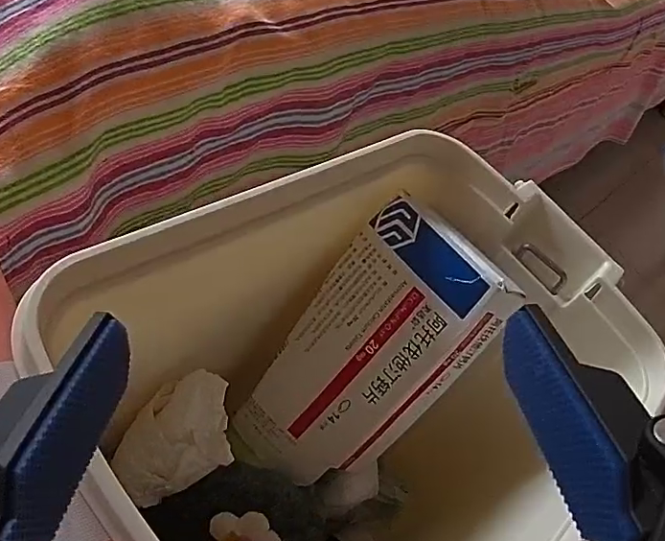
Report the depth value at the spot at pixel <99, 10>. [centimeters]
24.9 centimeters
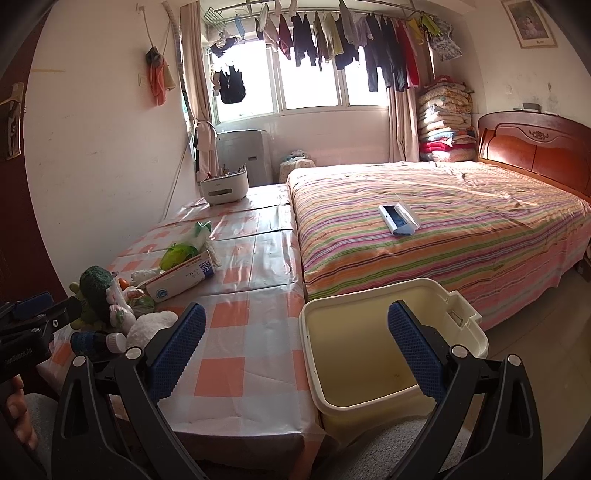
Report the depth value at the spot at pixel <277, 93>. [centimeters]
235.1 centimeters
